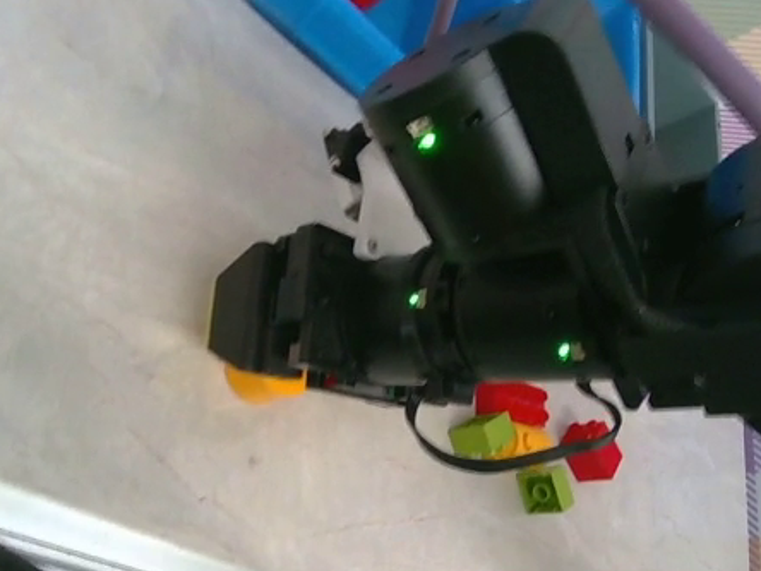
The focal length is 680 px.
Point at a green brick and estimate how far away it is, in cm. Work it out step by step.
Pixel: (545, 487)
Endpoints: (521, 493), (570, 487)
Span in the image = √((570 − 521)² + (493 − 487)²) = 49 px
Actual span ≈ 3.7 cm
Depth = focal length × actual span ÷ span in the image = 680 × 3.7 ÷ 49 = 51.3 cm
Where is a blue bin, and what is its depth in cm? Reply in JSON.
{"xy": [355, 45], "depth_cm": 42.3}
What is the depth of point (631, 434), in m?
0.655
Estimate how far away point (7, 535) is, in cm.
28.0
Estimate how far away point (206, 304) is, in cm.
36.5
